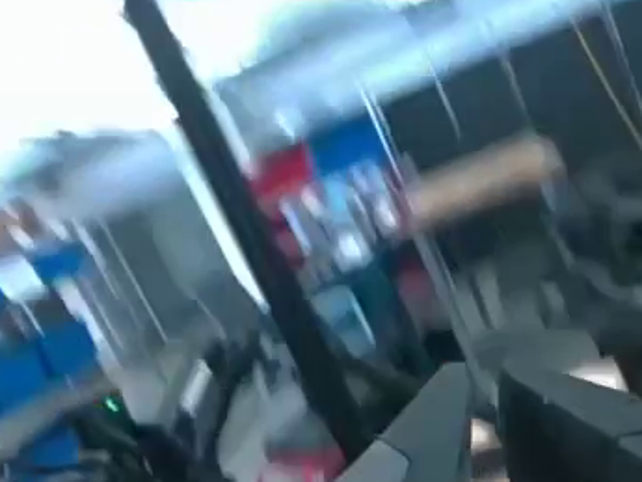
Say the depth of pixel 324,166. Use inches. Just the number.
166.3
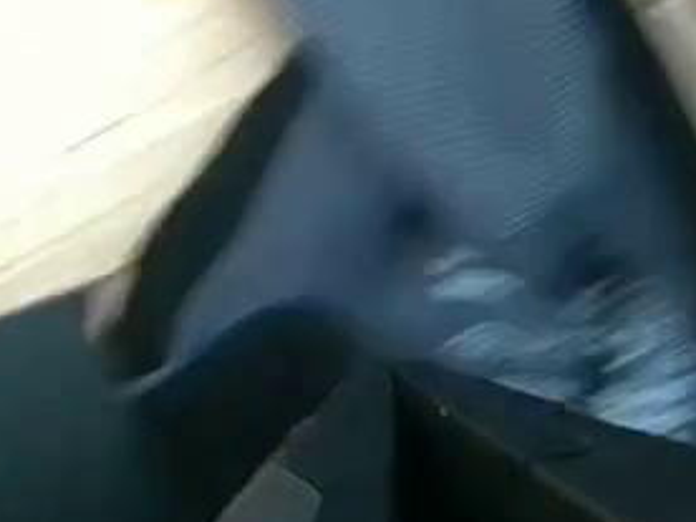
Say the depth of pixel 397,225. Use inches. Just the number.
5.3
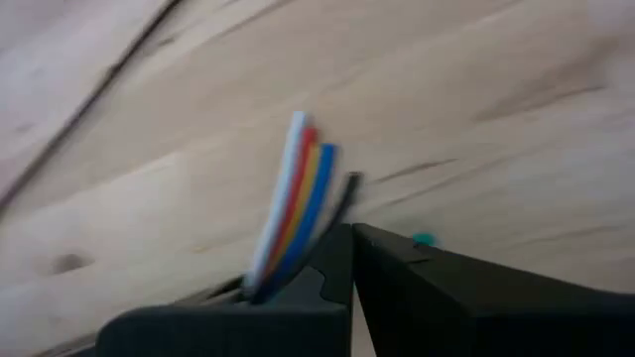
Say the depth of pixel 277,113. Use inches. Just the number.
5.6
